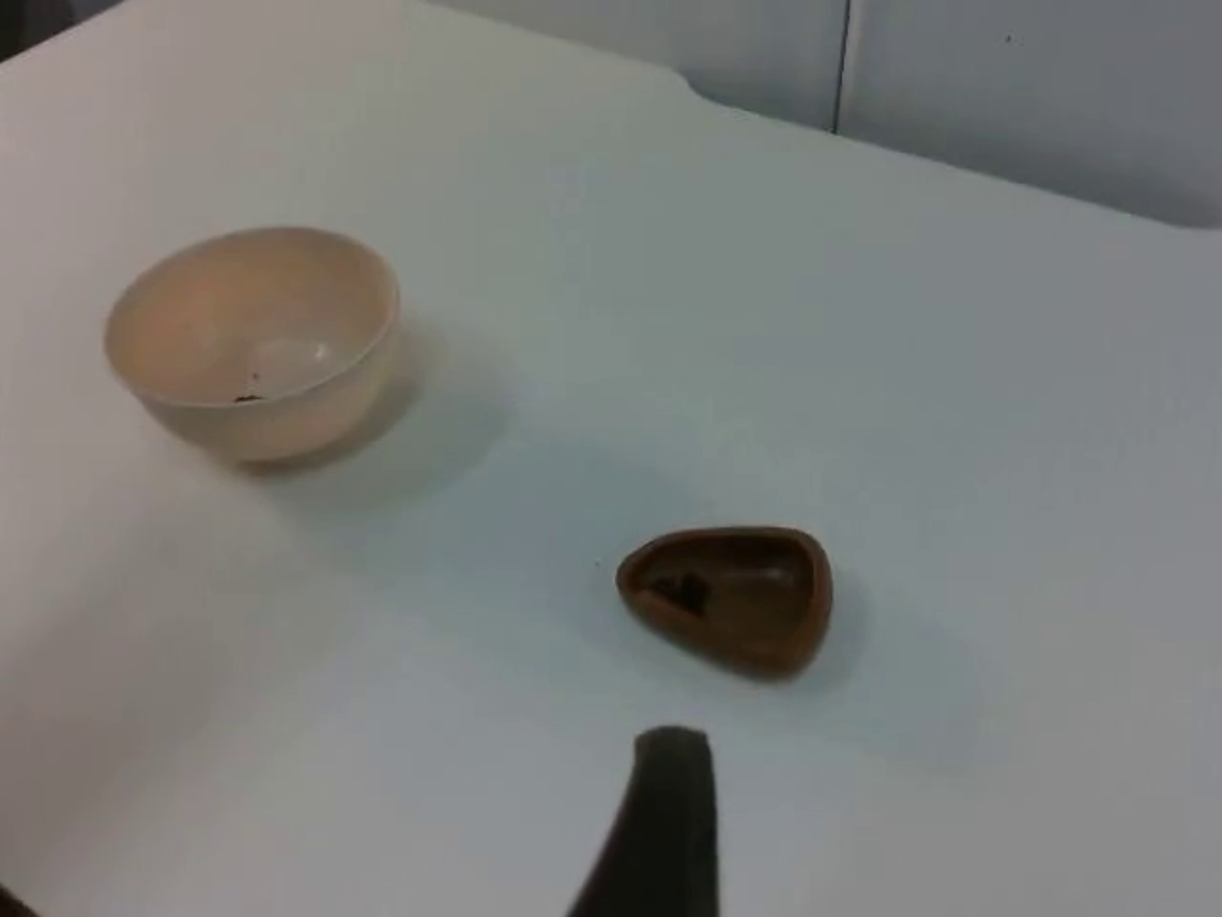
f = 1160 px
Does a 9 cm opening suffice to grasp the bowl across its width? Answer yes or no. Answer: No
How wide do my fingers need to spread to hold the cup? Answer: 8.9 cm
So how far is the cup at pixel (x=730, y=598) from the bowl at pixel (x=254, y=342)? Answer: 31.4 cm
